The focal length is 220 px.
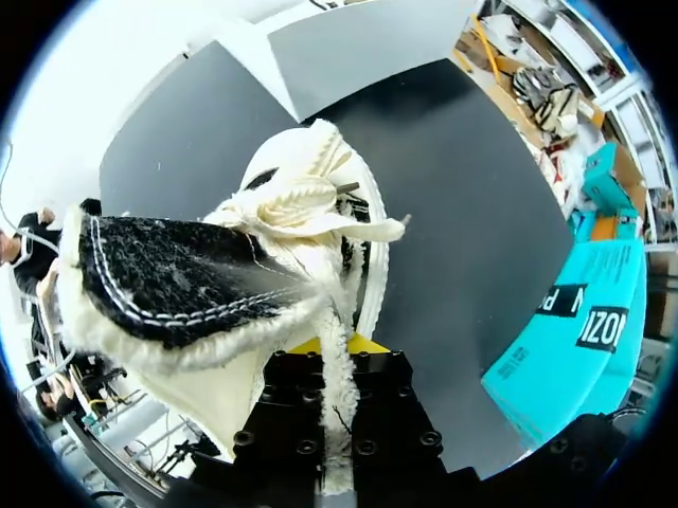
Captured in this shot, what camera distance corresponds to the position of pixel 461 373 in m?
0.226

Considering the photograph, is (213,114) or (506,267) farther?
(213,114)

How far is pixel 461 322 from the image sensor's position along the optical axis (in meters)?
0.228

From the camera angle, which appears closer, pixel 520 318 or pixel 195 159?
pixel 520 318

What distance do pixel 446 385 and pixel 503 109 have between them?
0.418 m

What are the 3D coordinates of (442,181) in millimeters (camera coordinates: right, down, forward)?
(119, -82, 233)

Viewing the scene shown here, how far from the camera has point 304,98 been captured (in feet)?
0.674

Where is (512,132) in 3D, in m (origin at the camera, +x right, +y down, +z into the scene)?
(0.261, -0.181, 0.228)

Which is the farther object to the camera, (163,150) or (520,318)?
(163,150)

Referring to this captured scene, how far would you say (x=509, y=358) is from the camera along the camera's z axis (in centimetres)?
20.7

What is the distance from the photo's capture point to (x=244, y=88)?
0.247 meters

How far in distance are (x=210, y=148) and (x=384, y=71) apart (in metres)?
0.257

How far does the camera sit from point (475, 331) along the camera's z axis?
0.227 m

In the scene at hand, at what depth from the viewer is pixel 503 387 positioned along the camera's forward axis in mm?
176

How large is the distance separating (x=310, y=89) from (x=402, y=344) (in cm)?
30.1

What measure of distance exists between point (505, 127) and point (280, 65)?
316mm

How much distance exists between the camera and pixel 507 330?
0.735ft

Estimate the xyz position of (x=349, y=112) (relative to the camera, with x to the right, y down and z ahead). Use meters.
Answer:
(0.011, -0.173, 0.239)

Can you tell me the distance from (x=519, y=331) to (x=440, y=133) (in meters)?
0.288

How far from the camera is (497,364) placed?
0.217 meters

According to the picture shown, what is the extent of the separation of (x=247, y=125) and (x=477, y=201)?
309 mm
